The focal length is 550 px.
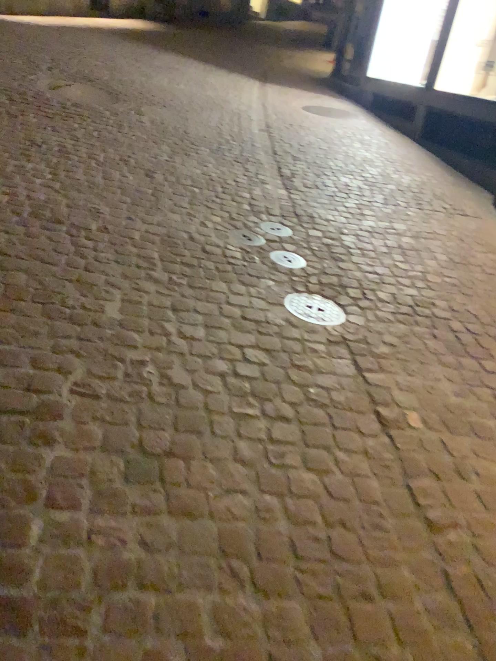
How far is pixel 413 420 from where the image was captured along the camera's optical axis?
6.59ft

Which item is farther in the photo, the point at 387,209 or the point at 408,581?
the point at 387,209

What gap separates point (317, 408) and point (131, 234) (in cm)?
140

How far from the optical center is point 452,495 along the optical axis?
1.72 meters

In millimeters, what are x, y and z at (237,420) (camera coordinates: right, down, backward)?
(-31, 323, -1814)

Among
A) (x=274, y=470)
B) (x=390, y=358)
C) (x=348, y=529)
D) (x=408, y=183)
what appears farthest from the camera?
(x=408, y=183)

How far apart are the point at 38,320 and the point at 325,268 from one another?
1.61m

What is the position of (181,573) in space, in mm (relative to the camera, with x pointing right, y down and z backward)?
(-159, 599, -1312)

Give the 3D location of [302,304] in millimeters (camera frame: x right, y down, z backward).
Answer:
(264, -89, -2623)

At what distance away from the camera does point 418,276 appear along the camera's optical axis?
3.18 metres

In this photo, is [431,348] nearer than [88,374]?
No

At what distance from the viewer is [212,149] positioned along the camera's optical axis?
14.7ft

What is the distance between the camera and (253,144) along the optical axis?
196 inches

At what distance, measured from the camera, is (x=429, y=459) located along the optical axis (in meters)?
1.84

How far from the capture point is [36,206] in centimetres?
283

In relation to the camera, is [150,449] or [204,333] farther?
[204,333]

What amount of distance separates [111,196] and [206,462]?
6.61 ft

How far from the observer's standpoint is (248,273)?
277 cm

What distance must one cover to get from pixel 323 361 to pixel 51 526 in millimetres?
1239

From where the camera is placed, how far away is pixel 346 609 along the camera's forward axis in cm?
133

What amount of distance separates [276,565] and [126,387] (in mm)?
761

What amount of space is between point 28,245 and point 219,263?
91cm

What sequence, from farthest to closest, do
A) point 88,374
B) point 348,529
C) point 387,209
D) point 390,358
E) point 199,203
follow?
point 387,209
point 199,203
point 390,358
point 88,374
point 348,529
